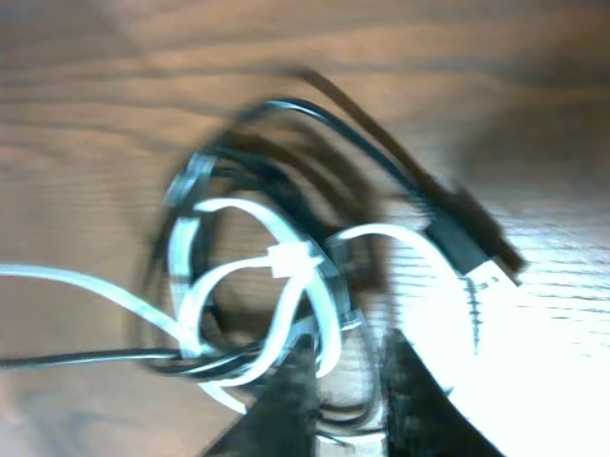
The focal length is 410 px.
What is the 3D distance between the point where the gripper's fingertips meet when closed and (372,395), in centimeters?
8.6

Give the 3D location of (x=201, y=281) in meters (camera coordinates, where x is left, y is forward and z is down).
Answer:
(0.049, 0.202, 0.025)

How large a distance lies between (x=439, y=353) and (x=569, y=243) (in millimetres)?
61

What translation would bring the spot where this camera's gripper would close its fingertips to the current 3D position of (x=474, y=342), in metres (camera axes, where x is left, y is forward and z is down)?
(-0.051, 0.045, 0.005)

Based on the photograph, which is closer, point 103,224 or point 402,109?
point 402,109

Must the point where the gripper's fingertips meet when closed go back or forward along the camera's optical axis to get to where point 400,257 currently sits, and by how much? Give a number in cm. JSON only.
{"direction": "forward", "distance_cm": 5.4}

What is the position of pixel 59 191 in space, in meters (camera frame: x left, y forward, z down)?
(0.154, 0.273, -0.024)

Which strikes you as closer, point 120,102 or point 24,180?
point 120,102

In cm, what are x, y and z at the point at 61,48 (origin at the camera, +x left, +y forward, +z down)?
(13.2, 23.5, -9.8)

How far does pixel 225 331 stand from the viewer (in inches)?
8.36

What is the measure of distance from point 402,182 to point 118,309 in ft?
0.680

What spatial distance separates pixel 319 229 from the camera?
159 millimetres

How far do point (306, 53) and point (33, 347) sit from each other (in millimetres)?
347

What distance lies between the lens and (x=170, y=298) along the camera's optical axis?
234mm

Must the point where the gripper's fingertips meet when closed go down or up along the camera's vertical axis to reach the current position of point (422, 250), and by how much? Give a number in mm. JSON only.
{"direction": "up", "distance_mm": 27}

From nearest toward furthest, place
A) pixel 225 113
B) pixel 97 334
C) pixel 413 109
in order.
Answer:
pixel 413 109 → pixel 225 113 → pixel 97 334

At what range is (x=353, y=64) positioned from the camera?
14.1 cm

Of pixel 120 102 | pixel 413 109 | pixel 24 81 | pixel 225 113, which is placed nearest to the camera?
pixel 413 109

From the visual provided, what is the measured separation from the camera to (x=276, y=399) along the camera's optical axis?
6.7cm

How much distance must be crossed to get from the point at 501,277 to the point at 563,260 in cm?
1.9

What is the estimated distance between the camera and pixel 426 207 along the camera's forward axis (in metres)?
0.137

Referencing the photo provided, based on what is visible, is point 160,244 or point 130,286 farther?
point 130,286

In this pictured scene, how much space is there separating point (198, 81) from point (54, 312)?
233 millimetres

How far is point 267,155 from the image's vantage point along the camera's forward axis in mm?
172

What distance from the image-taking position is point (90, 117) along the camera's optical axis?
23.5cm

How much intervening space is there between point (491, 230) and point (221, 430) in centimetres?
19.1

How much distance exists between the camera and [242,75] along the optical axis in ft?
0.556
